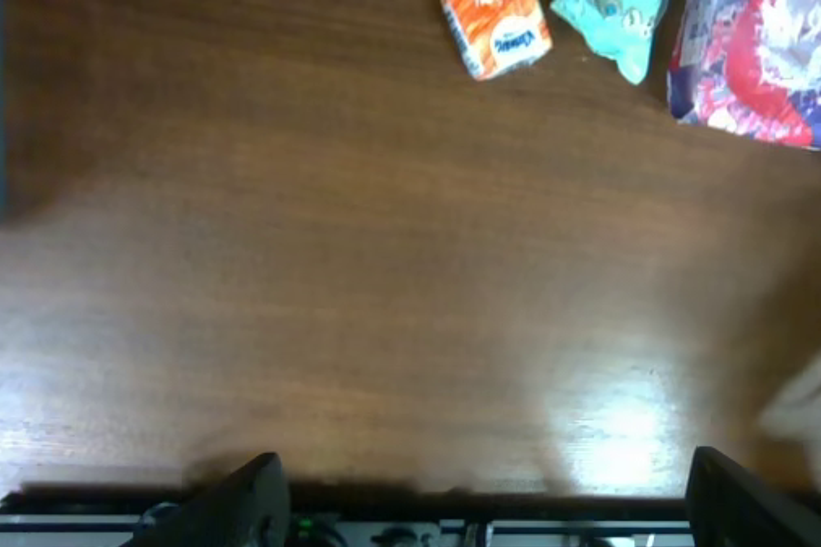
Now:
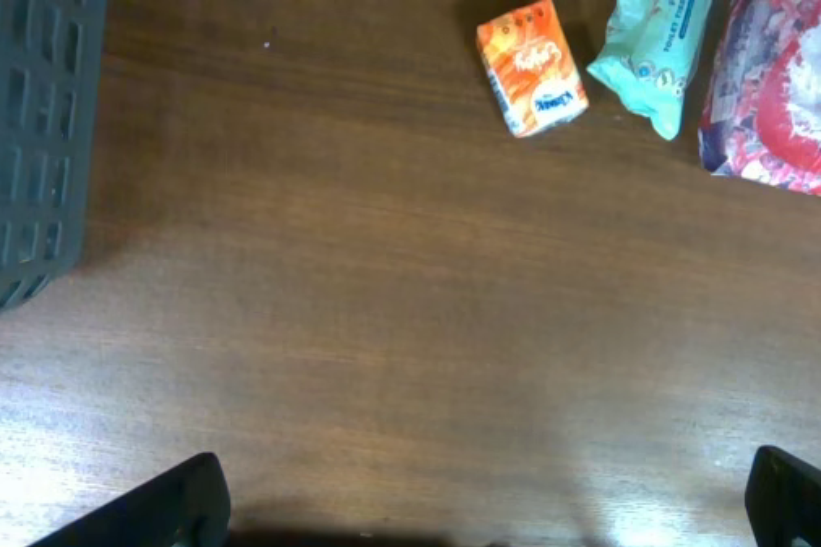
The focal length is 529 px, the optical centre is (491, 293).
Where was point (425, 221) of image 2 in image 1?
[381, 170]
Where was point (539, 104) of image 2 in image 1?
[499, 44]
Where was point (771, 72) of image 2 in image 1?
[744, 12]
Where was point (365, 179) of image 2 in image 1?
[315, 125]
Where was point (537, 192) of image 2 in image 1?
[499, 139]
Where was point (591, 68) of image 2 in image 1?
[555, 5]
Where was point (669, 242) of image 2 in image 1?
[633, 192]
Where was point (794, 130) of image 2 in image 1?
[763, 77]
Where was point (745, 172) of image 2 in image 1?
[712, 121]
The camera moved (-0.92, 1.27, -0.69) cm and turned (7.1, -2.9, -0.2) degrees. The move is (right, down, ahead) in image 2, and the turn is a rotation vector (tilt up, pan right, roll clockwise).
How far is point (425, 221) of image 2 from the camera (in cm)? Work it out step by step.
Same point in image 1: (381, 170)
Lens distortion: small
With the camera's turn undone = (381, 170) rotated by (-7.1, 2.9, 0.2) degrees = (411, 238)
Parallax in y = 238 − 221 = 17 px
Pixels from centre = 238 − 293 = -55 px
Depth = (focal length × move down − pixels from centre × move ahead) ÷ parallax = (529 × 1.27 − (-55) × (-0.69)) ÷ 17 = (671.83 − 37.95) ÷ 17 = 633.88 ÷ 17 = 37.3 cm
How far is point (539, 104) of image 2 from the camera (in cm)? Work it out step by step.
Same point in image 1: (499, 44)
Lens distortion: small
With the camera's turn undone = (499, 44) rotated by (-7.1, 2.9, 0.2) degrees = (526, 120)
Parallax in y = 120 − 104 = 16 px
Pixels from centre = 120 − 293 = -173 px
Depth = (focal length × move down − pixels from centre × move ahead) ÷ parallax = (529 × 1.27 − (-173) × (-0.69)) ÷ 16 = (671.83 − 119.37) ÷ 16 = 552.46 ÷ 16 = 34.5 cm
